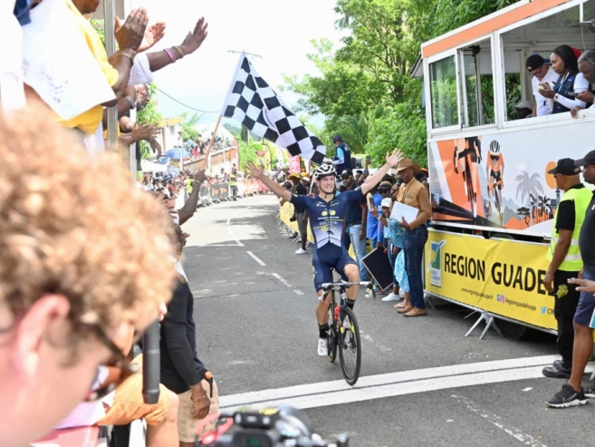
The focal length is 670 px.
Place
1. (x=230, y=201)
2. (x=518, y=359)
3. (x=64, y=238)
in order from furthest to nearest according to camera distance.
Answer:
1. (x=230, y=201)
2. (x=518, y=359)
3. (x=64, y=238)

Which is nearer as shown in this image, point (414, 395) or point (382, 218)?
point (414, 395)

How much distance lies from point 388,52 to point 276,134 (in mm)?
23862

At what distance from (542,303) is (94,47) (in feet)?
20.4

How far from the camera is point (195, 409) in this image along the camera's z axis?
3.84m

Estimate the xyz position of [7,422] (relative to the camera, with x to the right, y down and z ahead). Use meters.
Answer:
(-0.42, 0.29, 0.99)

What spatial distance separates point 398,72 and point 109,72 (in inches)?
1157

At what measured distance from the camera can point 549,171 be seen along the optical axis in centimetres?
671

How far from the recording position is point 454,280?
31.5 ft

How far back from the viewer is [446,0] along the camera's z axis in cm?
1450

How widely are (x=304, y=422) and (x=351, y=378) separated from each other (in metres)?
5.54

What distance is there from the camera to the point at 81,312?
980mm

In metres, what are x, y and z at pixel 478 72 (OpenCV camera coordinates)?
(2.53, -2.11, 9.29)

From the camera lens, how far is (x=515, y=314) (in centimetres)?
804

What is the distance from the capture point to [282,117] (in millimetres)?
8428

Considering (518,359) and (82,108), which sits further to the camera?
(518,359)

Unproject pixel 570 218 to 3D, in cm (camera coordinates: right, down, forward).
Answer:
(262, -4, 637)

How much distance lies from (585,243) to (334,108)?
1094 inches

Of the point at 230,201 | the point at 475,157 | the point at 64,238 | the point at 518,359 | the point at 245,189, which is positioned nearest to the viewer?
the point at 64,238

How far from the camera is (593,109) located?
22.2 feet

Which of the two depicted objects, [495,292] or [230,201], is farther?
[230,201]

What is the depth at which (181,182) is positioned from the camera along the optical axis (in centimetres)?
2959

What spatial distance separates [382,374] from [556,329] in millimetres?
2031
